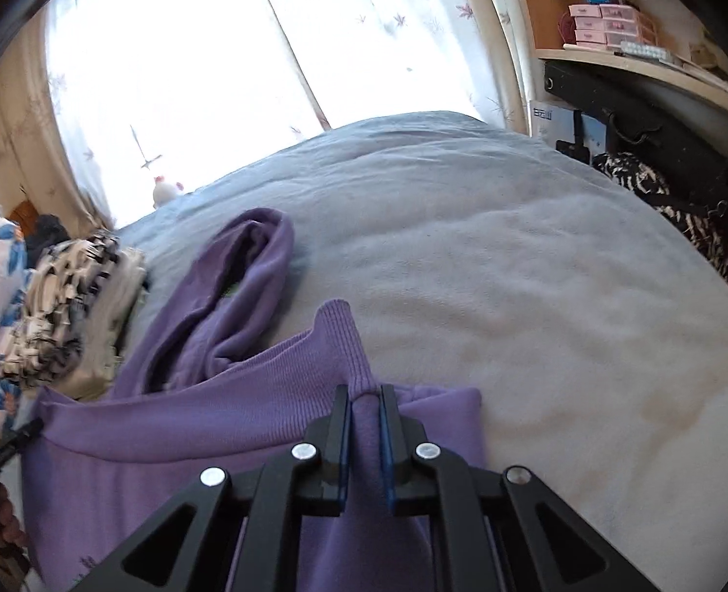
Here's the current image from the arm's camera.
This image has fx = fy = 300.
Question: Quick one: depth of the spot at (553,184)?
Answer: roughly 38.0 cm

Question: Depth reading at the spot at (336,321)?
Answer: roughly 15.2 cm

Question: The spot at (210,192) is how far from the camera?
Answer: roughly 77.0 cm

